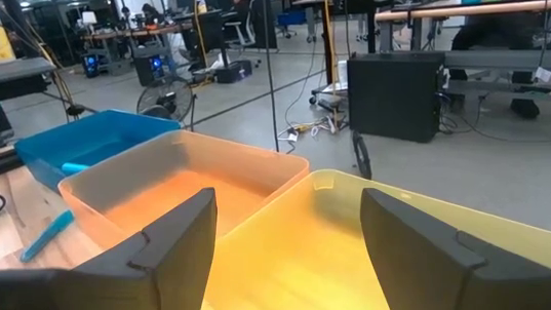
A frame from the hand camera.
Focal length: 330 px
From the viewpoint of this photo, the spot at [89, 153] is 0.648 metres away.
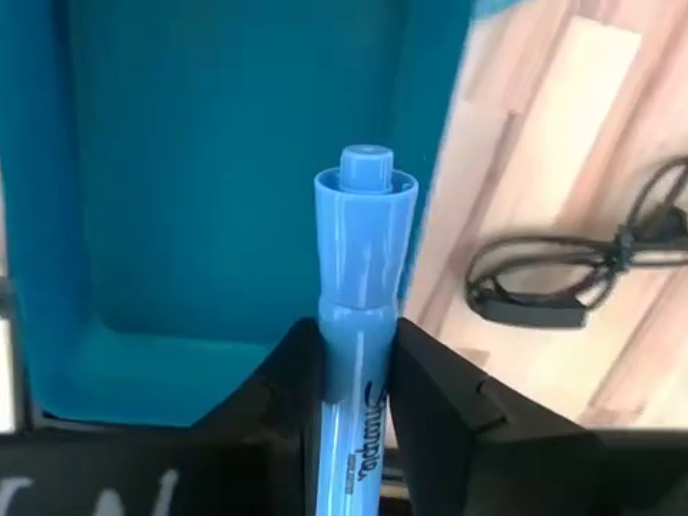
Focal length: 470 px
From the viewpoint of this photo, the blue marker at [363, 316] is 0.088 metres away.
